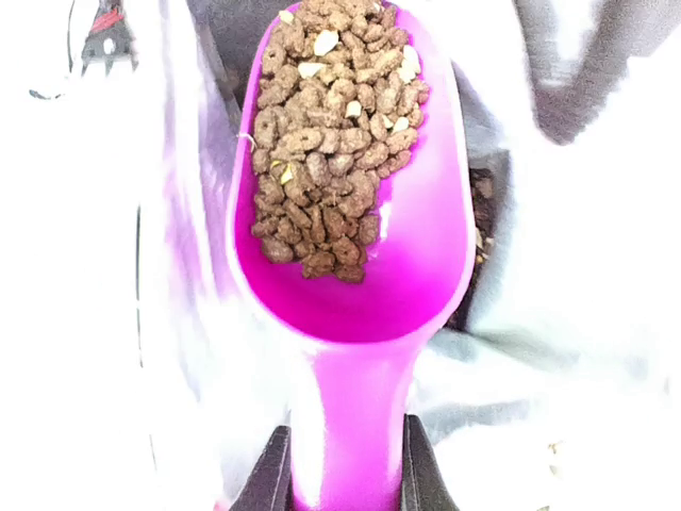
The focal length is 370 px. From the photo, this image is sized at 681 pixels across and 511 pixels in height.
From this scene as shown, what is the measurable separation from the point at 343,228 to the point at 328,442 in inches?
2.42

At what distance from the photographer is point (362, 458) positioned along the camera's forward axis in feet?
0.208

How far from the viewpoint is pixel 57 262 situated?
0.869 feet

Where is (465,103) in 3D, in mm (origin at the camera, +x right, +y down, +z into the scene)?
(43, -50, 108)

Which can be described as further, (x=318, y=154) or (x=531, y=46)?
(x=318, y=154)

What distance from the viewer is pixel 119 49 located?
298 millimetres

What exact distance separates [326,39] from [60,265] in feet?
1.000

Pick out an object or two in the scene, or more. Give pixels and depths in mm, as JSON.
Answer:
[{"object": "magenta scoop", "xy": [367, 311], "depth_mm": 90}]

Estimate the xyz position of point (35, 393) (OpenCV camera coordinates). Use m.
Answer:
(-0.271, 0.125, 0.241)

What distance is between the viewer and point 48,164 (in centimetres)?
27.2

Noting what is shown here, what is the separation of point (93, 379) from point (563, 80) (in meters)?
0.359

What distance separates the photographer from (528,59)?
0.244 ft

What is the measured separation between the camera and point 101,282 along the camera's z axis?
0.903ft

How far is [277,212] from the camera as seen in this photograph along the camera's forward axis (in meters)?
0.098

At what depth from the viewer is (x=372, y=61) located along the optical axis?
3.89 inches

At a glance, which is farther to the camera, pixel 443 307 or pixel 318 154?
pixel 318 154

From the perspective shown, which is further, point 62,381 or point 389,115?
point 62,381

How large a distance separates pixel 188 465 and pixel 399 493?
0.286 metres
